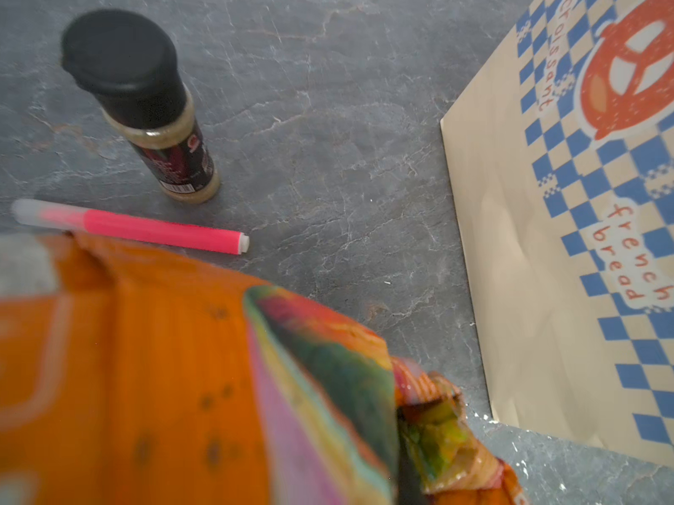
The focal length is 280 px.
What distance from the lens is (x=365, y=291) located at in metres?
0.231

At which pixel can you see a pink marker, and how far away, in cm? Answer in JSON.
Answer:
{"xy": [137, 227], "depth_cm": 19.5}

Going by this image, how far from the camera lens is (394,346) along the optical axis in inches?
8.81

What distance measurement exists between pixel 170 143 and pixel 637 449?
0.289 metres

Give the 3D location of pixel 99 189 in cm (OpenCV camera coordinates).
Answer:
(-16.4, -4.1, 20.8)

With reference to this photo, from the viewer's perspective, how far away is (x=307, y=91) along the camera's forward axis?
0.272 meters

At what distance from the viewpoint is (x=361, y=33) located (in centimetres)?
31.1

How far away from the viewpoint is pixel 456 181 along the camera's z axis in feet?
0.875

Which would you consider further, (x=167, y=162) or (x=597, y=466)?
(x=597, y=466)

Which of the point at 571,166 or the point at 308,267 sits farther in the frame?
the point at 308,267

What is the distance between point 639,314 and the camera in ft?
0.422

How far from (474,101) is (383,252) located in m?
0.147

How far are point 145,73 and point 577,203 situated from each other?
0.723ft

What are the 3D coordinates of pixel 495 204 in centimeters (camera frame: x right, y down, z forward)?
(12.4, -3.5, 21.2)

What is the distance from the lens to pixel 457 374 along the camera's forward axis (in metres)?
0.229

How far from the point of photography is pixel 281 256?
0.733ft

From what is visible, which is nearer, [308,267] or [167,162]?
[167,162]

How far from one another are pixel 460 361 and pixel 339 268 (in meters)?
0.127

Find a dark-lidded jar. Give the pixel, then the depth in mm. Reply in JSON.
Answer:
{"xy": [146, 114], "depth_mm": 137}
